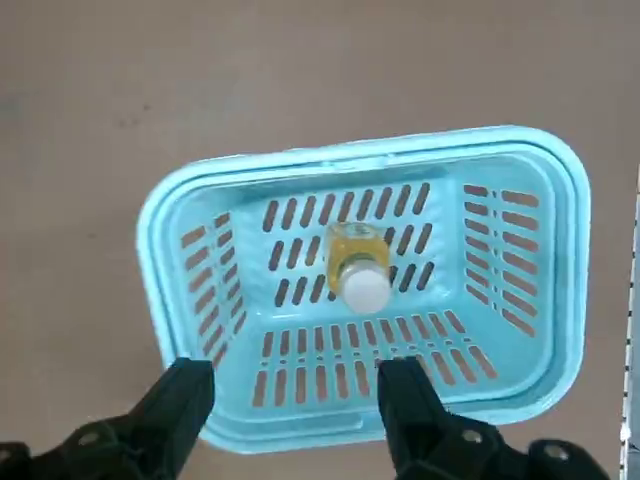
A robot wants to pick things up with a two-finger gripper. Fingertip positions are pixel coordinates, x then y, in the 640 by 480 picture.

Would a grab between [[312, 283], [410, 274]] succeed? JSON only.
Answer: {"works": true}

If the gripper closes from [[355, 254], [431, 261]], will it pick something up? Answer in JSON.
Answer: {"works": false, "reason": "finger_hits_object"}

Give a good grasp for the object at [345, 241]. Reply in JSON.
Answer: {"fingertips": [[326, 291], [396, 262]]}

